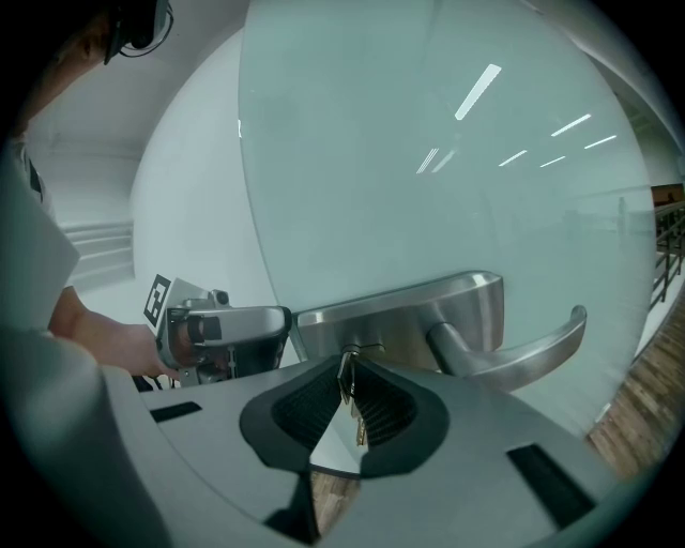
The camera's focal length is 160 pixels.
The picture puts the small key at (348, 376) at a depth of 10.3 centimetres.
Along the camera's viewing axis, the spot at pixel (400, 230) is 11.4 centimetres out.
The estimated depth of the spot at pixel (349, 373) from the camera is 10.3 centimetres.
